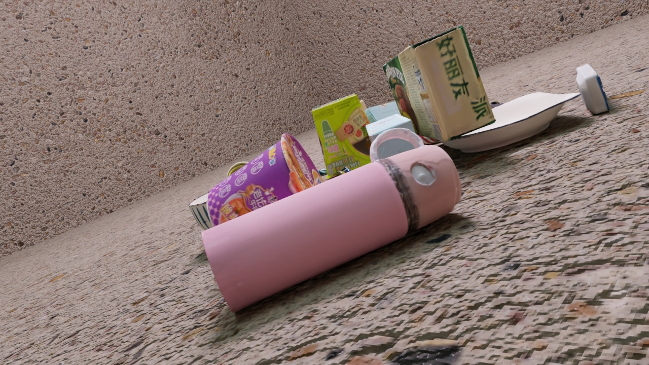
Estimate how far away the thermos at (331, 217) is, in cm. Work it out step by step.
Edges: (214, 274), (456, 166)
Real span across the line of sight ~ 20.9 cm
Span in the image = sqrt((456 - 214)**2 + (274 - 166)**2) = 265 px
Focal length ~ 470 px
Distance = focal length * real span / span in the image = 470 * 20.9 / 265 = 37.1 cm
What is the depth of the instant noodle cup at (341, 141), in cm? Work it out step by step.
Edges: (337, 99), (353, 169)
Real span across the line of sight ~ 12.0 cm
Span in the image = sqrt((353 - 337)**2 + (169 - 99)**2) = 72 px
Distance = focal length * real span / span in the image = 470 * 12.0 / 72 = 78.3 cm
